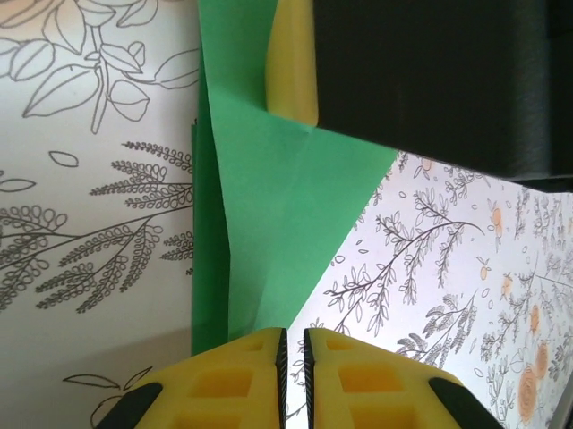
Judging by eye, the green paper near 277,206 is 4in from the camera.
The camera sees the surface at 224,156 at a depth of 4in.
The distance separating the green paper near 277,206 and the surface at 489,320 is roughly 7in.
From the viewpoint of this photo, the surface at 44,380 is 3in away.
Checking the surface at 363,164 against the surface at 273,75, the farther from the camera turns out to be the surface at 363,164.
